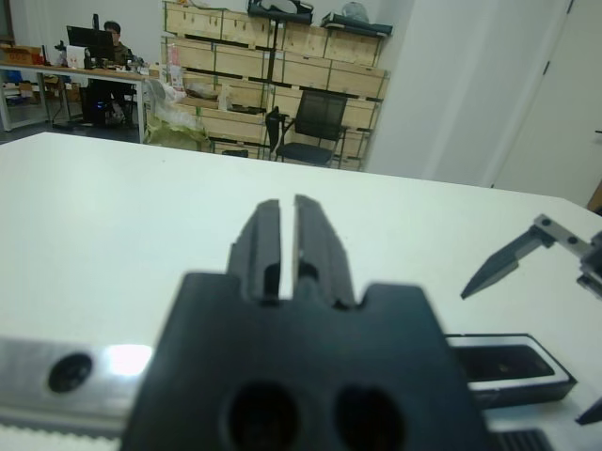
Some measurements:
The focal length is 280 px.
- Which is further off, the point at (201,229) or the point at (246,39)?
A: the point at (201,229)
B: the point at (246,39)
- B
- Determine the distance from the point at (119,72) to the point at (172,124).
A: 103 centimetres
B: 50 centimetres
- A
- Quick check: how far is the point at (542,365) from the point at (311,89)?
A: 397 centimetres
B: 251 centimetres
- B
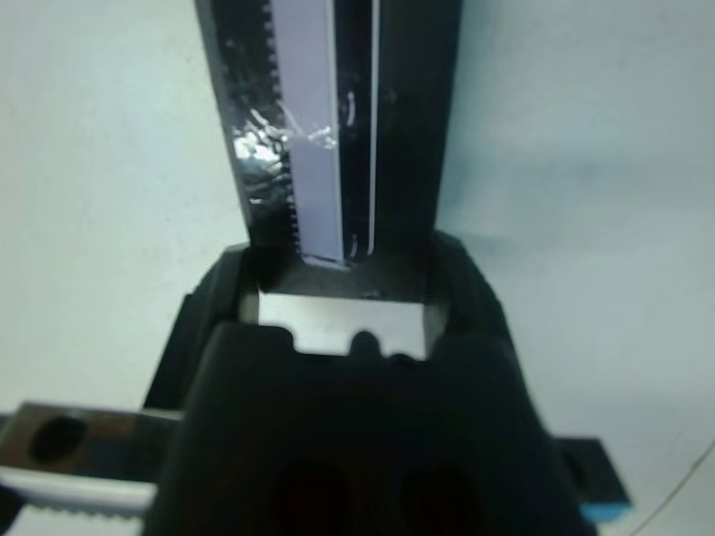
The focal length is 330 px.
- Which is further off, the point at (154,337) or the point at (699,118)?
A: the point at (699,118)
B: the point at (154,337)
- B
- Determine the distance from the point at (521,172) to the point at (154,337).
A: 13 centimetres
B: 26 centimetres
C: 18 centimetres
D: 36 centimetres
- C
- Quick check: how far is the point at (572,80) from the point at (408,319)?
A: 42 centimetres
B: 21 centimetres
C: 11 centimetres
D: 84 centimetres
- C
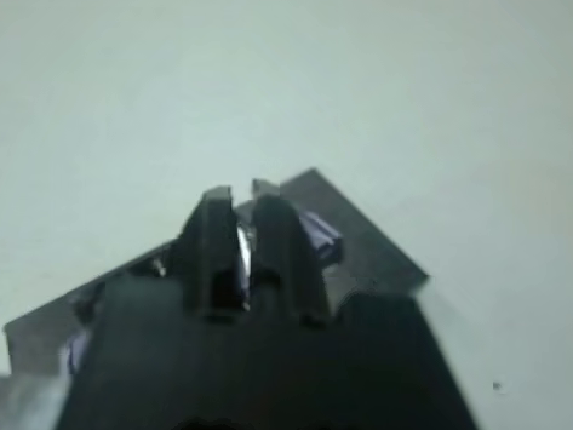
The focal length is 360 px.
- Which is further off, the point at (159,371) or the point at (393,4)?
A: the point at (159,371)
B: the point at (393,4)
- B
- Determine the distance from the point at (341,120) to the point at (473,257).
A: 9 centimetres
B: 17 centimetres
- A
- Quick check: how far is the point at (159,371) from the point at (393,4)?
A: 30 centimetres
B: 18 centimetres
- A
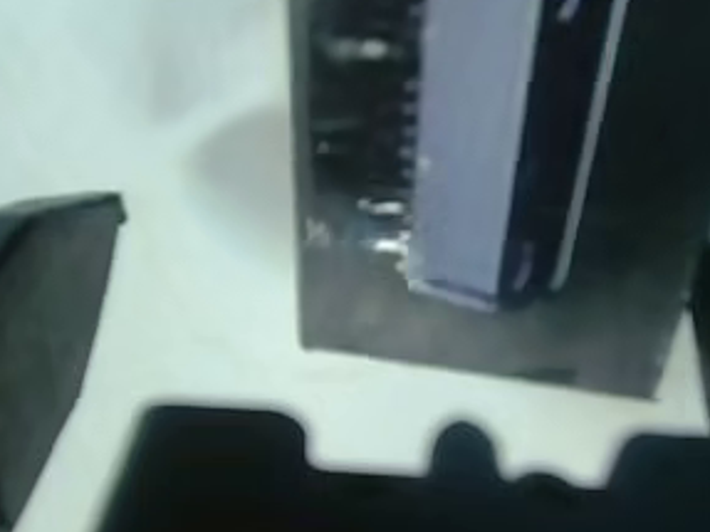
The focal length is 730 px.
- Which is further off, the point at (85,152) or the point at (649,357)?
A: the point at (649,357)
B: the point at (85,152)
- B
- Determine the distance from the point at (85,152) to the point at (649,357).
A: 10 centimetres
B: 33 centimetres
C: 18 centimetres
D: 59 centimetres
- A
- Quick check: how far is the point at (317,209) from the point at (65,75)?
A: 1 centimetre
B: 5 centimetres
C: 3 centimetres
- B
